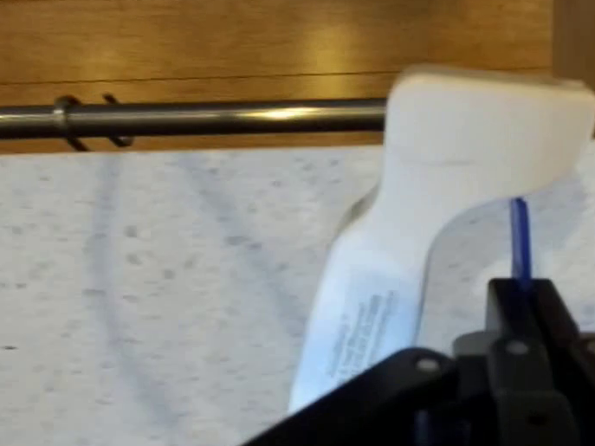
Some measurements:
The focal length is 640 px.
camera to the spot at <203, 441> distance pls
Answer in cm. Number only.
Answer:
25.5
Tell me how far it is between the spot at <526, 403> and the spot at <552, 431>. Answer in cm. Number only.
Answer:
0.8
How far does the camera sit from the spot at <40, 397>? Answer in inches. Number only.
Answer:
10.4
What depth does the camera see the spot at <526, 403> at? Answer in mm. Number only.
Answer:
97
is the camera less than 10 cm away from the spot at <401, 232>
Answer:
No.
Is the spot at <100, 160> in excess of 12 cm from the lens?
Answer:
Yes.
